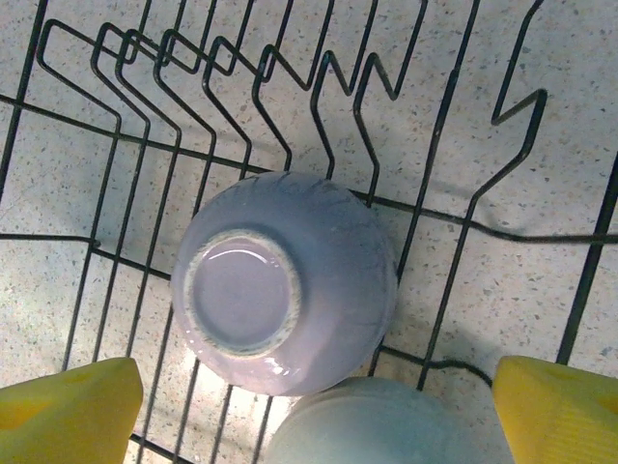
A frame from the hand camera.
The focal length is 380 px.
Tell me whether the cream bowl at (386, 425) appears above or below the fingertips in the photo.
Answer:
The cream bowl at (386, 425) appears below the fingertips in the photo.
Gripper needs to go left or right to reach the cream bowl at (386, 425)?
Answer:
The side of the gripper that the cream bowl at (386, 425) is on is the right.
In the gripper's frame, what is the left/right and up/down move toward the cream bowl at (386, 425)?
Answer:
To line the gripper up with the cream bowl at (386, 425) in its own frame, it should move 2.9 centimeters to the right and 6.4 centimeters down.
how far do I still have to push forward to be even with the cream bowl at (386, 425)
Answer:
Along where the gripper points, the separation between its tips and the cream bowl at (386, 425) is 3.4 centimeters.
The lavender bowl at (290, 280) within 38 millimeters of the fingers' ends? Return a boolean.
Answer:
False
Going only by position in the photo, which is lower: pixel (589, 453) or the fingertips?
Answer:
Pixel (589, 453) is lower in the photo.
